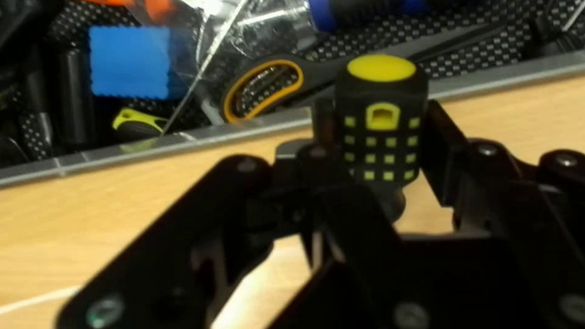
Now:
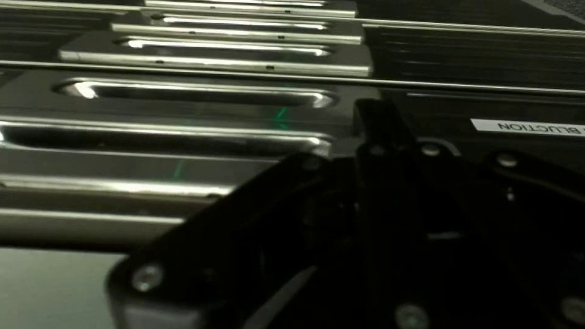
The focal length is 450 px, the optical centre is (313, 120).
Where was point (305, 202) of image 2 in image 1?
on the gripper
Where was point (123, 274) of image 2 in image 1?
on the gripper
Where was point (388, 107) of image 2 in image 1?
moved
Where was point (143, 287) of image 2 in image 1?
on the gripper
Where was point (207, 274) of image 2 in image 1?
on the gripper
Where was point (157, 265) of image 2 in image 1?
on the gripper
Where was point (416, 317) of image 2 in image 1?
on the gripper
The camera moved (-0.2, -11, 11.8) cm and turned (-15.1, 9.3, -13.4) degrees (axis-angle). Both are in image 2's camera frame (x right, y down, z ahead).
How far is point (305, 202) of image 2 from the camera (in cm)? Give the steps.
Match in image 1: it moves with the camera, so can't triangulate
Depth ≈ 11.9 cm
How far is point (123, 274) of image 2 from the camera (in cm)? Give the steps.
Match in image 1: it moves with the camera, so can't triangulate
Depth ≈ 8.1 cm
